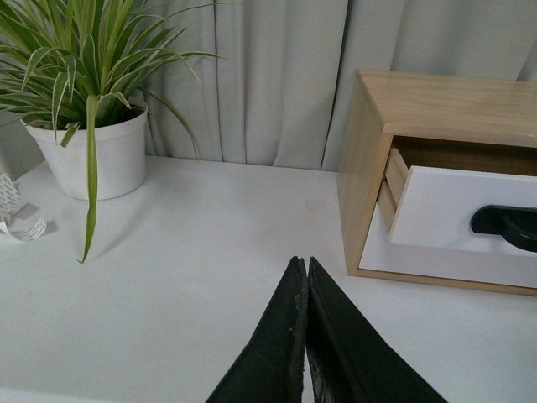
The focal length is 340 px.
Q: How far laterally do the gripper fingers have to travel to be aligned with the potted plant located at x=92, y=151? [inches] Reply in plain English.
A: The TCP must translate sideways to align with the potted plant located at x=92, y=151, by 9.3 inches left.
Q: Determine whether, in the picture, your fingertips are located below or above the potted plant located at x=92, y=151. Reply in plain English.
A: In the picture, the fingertips are below the potted plant located at x=92, y=151.
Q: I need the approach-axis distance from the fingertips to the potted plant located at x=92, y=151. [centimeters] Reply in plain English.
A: Looking down the gripper's axis, the fingertips are behind the potted plant located at x=92, y=151 by 33.5 centimeters.
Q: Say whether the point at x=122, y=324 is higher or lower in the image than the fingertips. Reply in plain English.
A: The point at x=122, y=324 is lower in the image.
